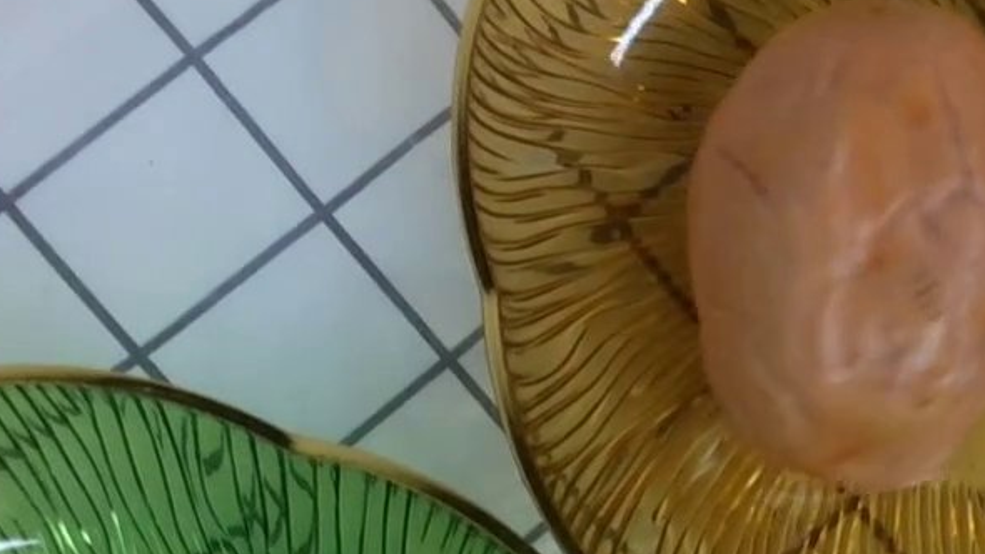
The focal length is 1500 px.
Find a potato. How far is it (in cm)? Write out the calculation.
Location: (858, 244)
Edges: (839, 3), (878, 489)
Size in the image = sqrt((878 - 839)^2 + (489 - 3)^2) = 488 px
Actual size: about 9.4 cm
Distance from the camera = focal length * actual size / size in the image = 1500 * 9.4 / 488 = 28.9 cm
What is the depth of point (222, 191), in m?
0.313
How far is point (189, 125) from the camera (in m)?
0.312
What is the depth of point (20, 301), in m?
0.304
